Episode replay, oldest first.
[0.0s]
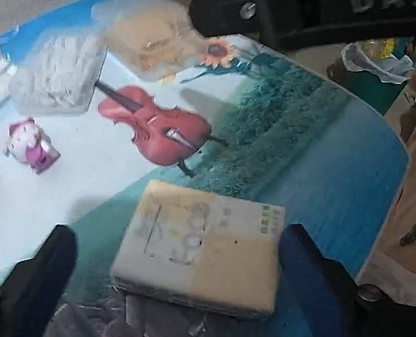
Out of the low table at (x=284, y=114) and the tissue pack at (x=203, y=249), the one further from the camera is the low table.
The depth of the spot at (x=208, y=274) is 11.4 centimetres.
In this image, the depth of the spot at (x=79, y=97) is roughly 18.5 centimetres.
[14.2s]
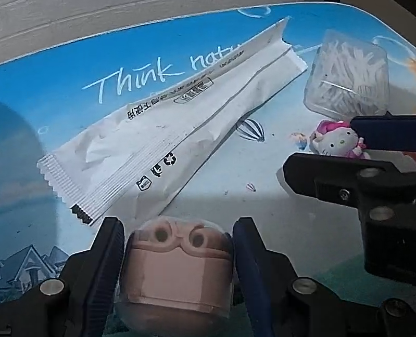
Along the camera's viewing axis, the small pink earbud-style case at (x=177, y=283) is 9.6 centimetres out.
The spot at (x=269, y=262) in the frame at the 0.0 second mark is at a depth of 11.8 centimetres.
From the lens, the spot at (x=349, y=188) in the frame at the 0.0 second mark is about 16.9 centimetres away.
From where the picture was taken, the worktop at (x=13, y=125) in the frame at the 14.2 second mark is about 17.8 centimetres away.
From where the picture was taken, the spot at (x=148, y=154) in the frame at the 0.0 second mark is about 17.6 centimetres away.
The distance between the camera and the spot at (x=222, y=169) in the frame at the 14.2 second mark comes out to 16.4 centimetres.
